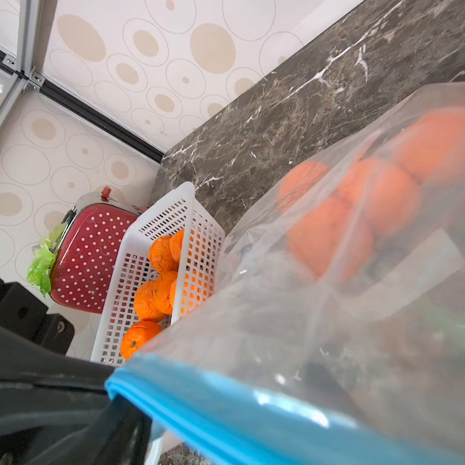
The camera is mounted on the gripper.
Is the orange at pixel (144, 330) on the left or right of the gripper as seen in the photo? Left
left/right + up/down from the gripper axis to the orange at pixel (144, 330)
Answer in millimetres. Left: 147 millimetres; down: 247 millimetres
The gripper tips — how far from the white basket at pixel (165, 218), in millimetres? About 418 millimetres
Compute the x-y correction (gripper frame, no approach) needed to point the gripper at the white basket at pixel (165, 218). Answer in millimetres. Left: 125 millimetres; down: 111 millimetres
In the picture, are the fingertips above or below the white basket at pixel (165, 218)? Below
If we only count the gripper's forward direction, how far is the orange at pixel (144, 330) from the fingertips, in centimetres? About 26 centimetres
